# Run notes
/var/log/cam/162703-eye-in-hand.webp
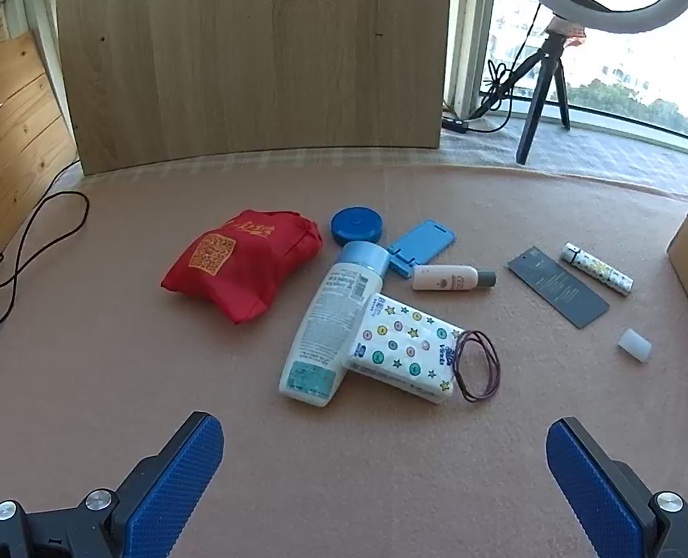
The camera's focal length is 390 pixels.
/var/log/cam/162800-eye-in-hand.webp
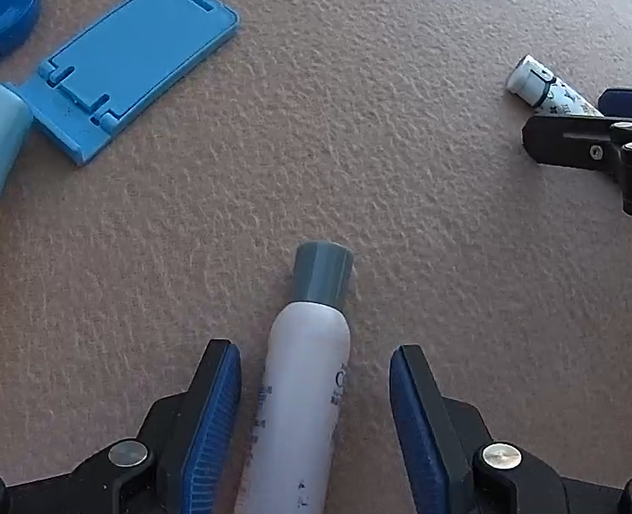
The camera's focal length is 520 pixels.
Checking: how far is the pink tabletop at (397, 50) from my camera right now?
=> 18.4 cm
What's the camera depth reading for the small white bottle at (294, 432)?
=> 11.3 cm
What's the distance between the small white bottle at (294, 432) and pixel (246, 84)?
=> 10.8 cm
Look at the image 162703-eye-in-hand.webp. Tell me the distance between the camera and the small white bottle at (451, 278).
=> 31.5 cm
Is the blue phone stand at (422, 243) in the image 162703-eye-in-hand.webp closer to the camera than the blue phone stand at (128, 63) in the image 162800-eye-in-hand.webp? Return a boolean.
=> false
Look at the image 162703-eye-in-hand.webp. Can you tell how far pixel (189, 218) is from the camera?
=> 41.7 cm
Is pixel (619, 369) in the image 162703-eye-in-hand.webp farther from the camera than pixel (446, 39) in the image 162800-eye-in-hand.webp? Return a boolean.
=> true
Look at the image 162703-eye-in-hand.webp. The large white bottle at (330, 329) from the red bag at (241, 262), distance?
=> 9.1 cm
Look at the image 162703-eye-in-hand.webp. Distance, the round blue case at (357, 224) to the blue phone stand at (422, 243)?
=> 6.5 cm
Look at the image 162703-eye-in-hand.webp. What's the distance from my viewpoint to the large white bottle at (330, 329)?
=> 27.6 cm
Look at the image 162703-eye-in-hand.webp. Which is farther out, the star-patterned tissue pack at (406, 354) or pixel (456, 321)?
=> pixel (456, 321)
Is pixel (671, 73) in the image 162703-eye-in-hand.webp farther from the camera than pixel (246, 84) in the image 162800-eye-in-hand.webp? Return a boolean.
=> true
